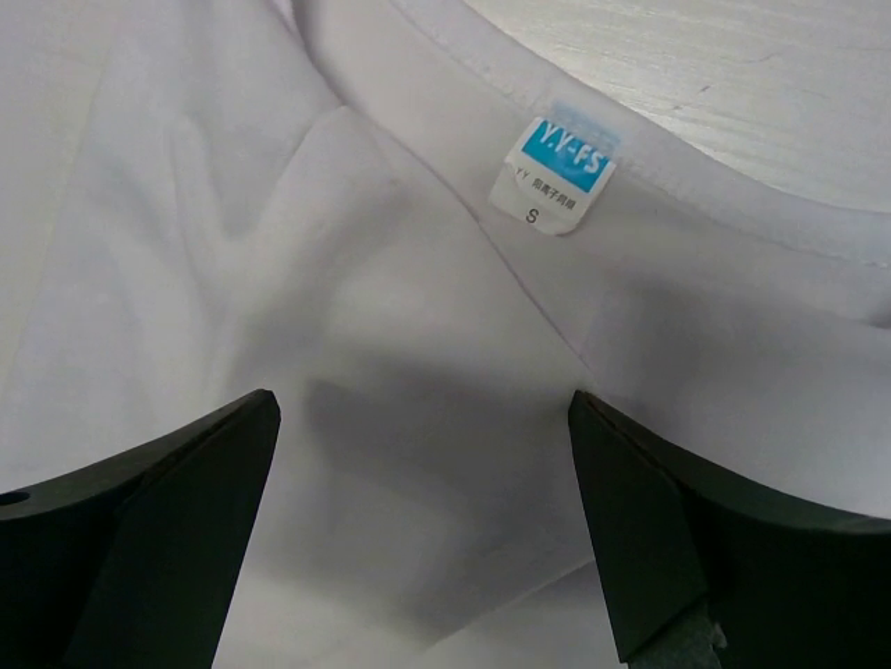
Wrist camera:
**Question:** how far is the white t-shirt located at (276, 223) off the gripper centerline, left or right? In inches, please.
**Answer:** Approximately 2 in left.

